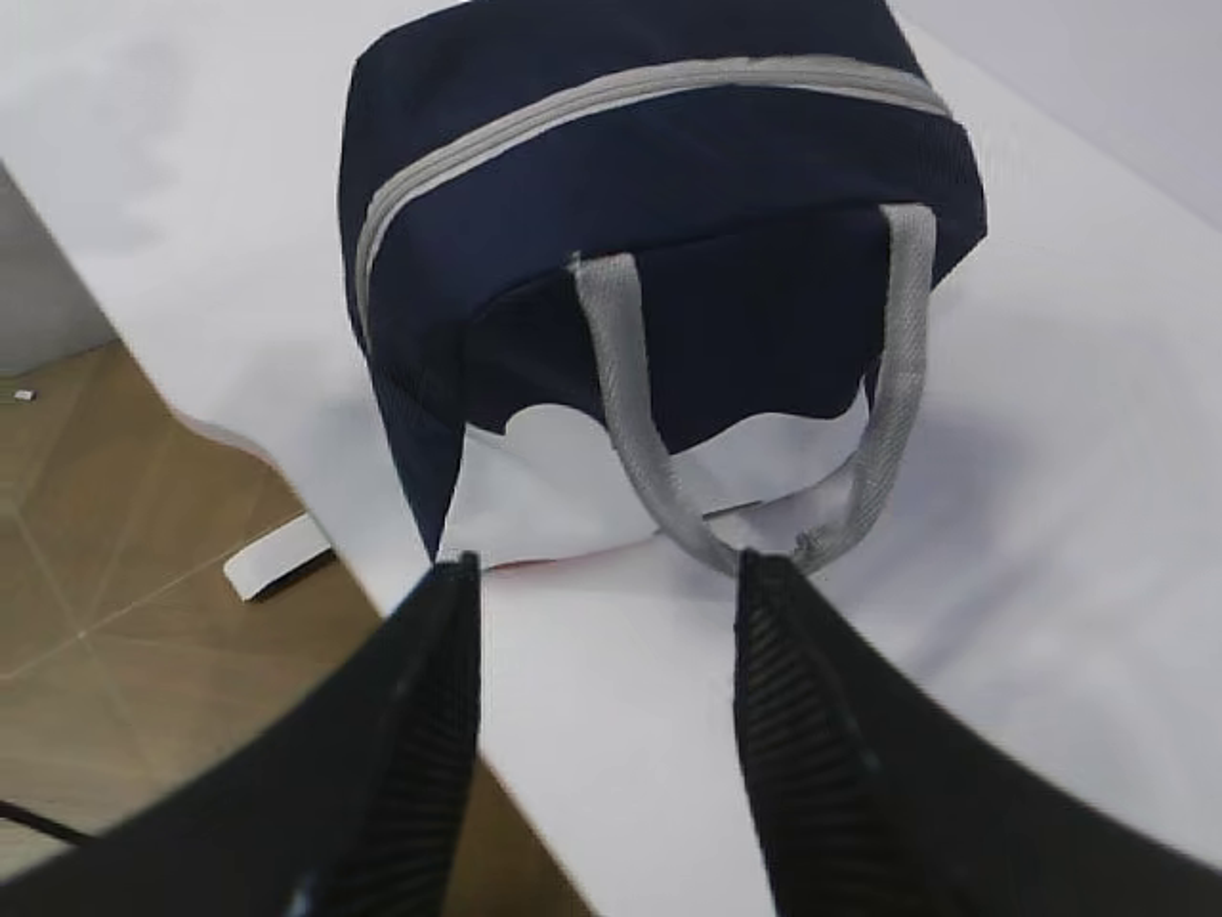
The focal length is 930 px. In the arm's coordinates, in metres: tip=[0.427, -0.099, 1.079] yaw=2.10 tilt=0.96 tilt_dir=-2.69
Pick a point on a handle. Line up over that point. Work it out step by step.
Handle: pixel (894, 363)
Going straight down, the gripper lands at: (517, 860)
Error right in the picture ~ 0.116 m
Error up in the picture ~ 0.136 m
Picture right, in the arm's axes = (cos(yaw), sin(yaw)) = (cos(2.10), sin(2.10)) = (-0.505, 0.863)
Picture up, in the arm's axes = (-sin(yaw), cos(yaw)) = (-0.863, -0.505)
Move = error right * picture right + error up * picture up = 0.116 * (-0.505, 0.863) + 0.136 * (-0.863, -0.505) = (-0.176, 0.031) m
Goal = tip + move = (0.427, -0.099) + (-0.176, 0.031) = (0.251, -0.068) m
Distance to move = sqrt((-0.176)**2 + 0.031**2) = 0.179 m
Lined up already (within 0.02 m)? 0.179 >= 0.02, so no
